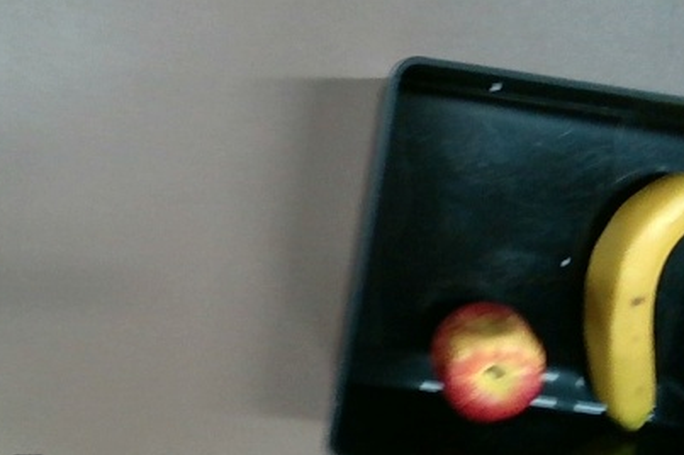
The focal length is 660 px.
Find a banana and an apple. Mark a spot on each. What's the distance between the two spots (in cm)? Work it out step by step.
Banana: at (645, 228), depth ≈ 42.5 cm
Apple: at (487, 357), depth ≈ 41.8 cm
Offset in the image plane ≈ 13.4 cm
Depth offset = 42.5 - 41.8 = 0.7 cm
Distance = √(offset in the image plane² + depth offset²) = √(13.4² + 0.7²) = 13.4 cm
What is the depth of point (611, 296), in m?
0.437
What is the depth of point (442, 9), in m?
0.431
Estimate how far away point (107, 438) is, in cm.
51.6
